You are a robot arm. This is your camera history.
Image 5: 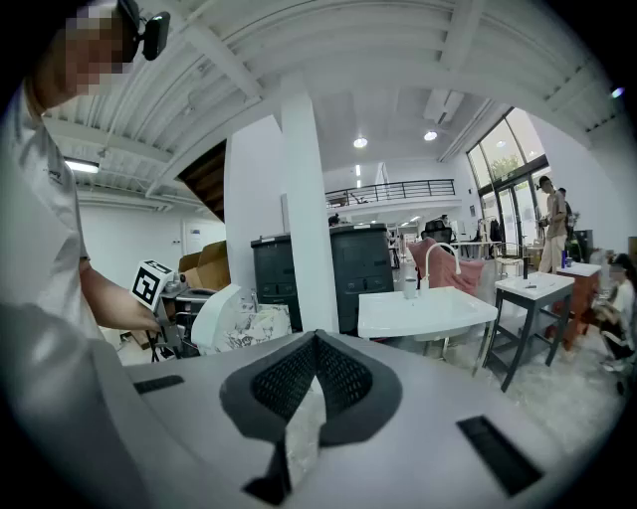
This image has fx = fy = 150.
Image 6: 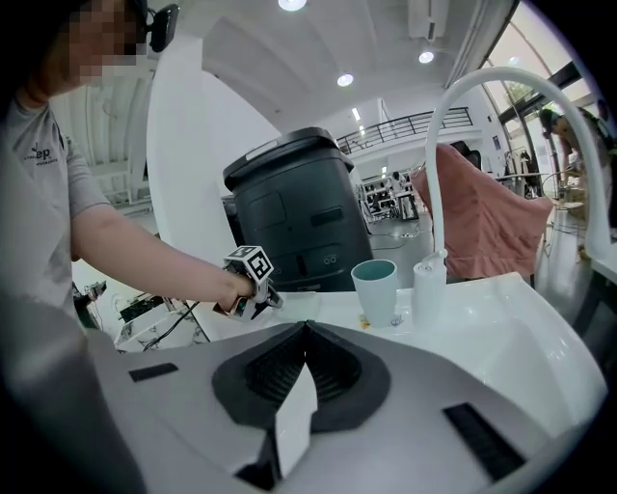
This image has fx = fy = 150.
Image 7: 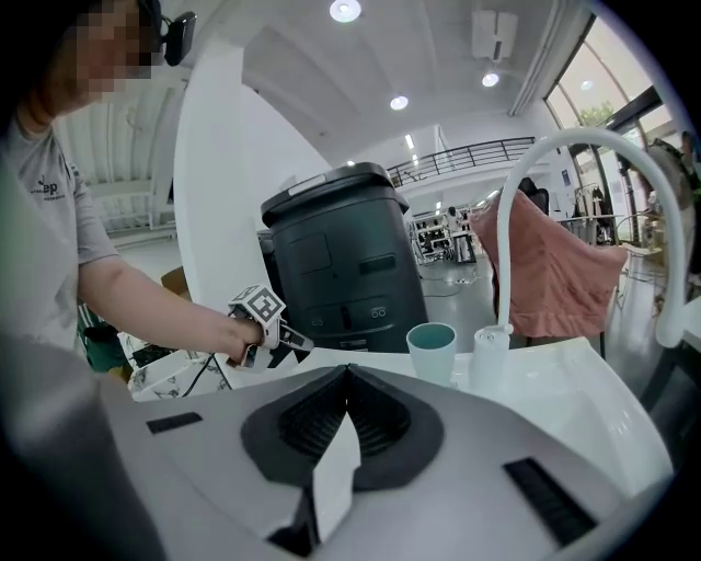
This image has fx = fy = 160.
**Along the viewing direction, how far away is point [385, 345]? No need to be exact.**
Somewhere near 0.6 m.

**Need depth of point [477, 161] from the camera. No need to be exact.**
It's 3.6 m away.

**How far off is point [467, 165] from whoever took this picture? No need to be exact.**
Roughly 3.8 m from the viewpoint.

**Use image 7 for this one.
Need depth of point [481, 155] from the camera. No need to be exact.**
Roughly 3.3 m from the viewpoint.

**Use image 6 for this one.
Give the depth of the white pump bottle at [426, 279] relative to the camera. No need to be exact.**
Roughly 0.2 m from the viewpoint.

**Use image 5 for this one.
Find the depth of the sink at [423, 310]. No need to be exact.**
It's about 0.7 m away.

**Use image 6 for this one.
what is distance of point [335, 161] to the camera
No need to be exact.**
I'd say 0.5 m.

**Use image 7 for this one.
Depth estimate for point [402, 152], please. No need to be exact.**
I'd say 4.6 m.

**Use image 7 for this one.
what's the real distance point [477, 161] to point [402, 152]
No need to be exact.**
Around 2.4 m, point to point.

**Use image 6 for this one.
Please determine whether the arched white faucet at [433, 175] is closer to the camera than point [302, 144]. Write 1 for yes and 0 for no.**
1

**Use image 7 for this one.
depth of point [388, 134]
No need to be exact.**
4.0 m from the camera.

